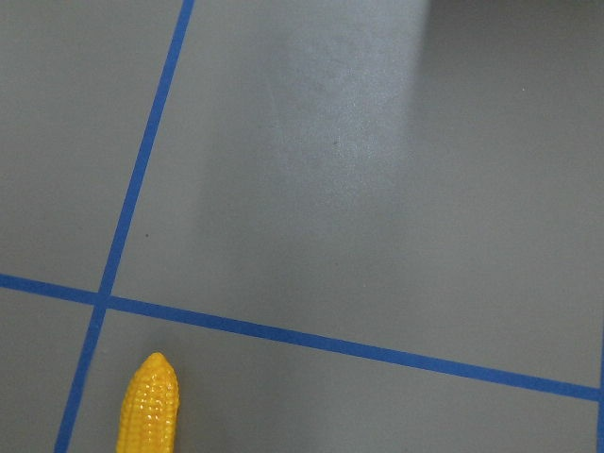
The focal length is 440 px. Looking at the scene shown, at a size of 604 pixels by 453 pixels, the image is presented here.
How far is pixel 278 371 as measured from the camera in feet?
1.104

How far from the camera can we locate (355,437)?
12.95 inches

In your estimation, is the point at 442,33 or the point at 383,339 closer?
the point at 383,339

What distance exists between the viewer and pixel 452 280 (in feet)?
1.157

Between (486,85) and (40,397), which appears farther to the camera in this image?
(486,85)

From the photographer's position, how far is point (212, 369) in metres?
0.336

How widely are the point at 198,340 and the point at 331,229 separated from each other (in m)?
0.137

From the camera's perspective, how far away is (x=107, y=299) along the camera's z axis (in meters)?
0.344

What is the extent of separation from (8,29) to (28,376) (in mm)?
300

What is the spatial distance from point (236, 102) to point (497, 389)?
31.6cm

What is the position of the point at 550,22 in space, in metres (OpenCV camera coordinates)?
(0.230, -0.188, 0.401)

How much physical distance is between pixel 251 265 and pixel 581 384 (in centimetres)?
27.6

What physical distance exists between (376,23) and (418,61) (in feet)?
0.174

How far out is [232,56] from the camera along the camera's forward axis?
0.386 m

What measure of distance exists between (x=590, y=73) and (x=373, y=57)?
0.647 feet

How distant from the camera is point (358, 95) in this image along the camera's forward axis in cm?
38.2

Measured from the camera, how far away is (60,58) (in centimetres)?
38.2

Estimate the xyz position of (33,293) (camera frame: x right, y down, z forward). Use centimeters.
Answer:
(-21.2, 5.5, 34.3)

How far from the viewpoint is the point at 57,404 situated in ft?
1.076

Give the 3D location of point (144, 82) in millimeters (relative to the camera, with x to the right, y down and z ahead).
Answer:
(-137, -124, 379)
